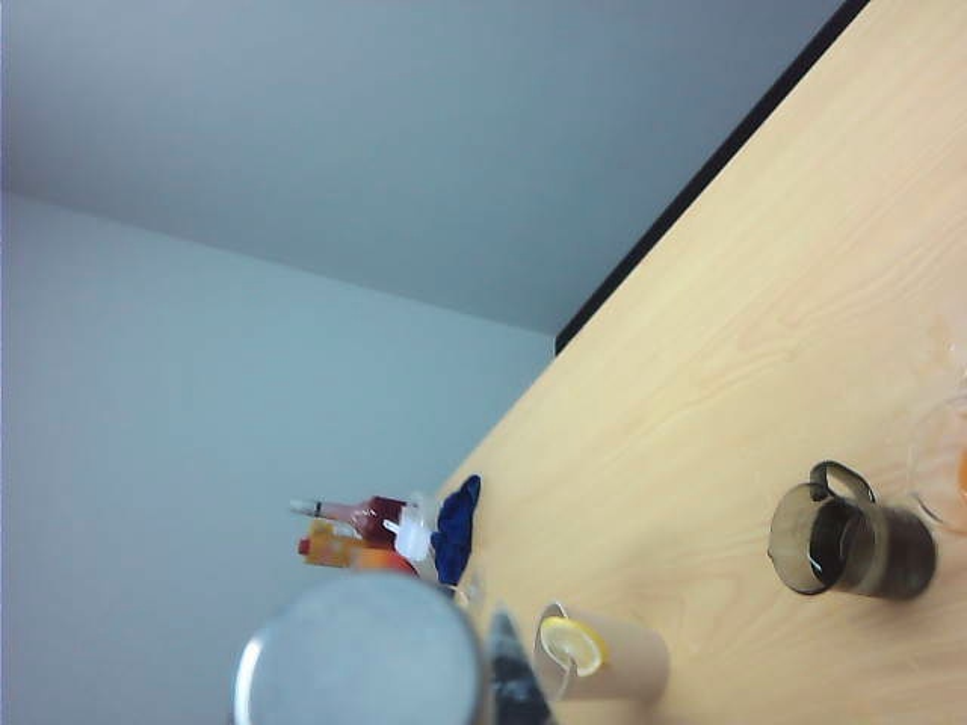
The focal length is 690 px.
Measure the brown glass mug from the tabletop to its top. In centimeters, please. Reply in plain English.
It's 5.7 cm tall.

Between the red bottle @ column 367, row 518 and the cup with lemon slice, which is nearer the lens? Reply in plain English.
That's the cup with lemon slice.

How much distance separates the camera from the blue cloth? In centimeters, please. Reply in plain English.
That's 115.3 cm.

